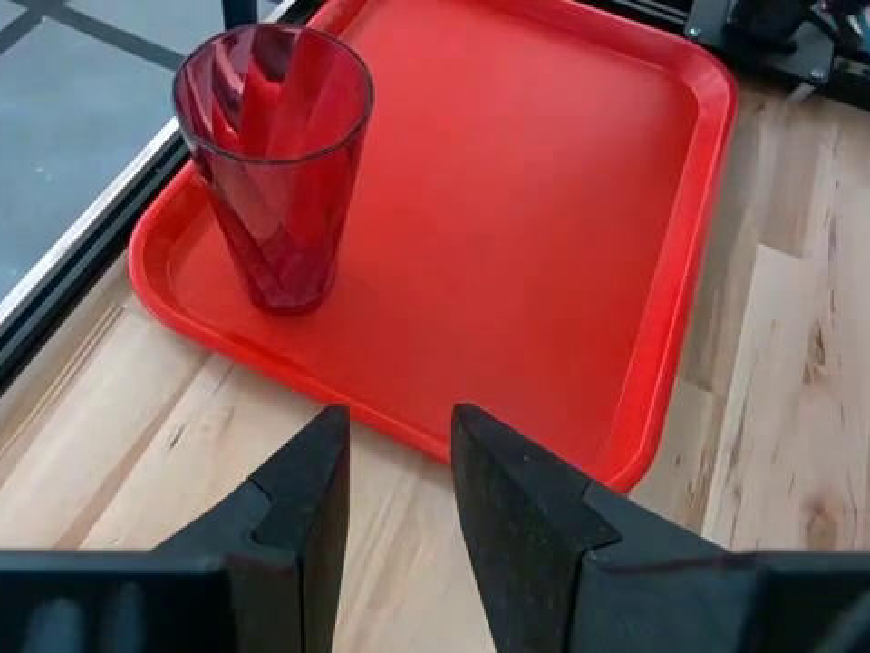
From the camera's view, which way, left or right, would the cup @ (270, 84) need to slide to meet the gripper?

Right

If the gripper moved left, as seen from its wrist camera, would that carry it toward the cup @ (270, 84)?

Yes

